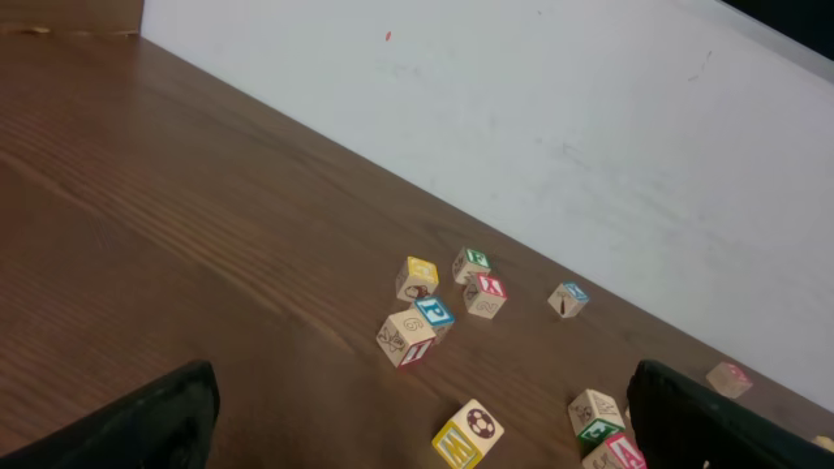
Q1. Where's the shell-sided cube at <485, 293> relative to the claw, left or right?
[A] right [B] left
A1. A

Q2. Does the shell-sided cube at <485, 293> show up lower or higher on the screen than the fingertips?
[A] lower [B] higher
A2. B

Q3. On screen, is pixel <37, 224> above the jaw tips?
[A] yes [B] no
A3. A

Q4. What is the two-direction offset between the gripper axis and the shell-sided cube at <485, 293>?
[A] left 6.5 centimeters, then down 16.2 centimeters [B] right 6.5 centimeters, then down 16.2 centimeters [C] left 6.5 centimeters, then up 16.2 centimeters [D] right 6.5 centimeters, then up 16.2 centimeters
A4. B

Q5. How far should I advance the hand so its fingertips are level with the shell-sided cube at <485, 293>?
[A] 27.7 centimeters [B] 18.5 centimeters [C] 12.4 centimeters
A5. A

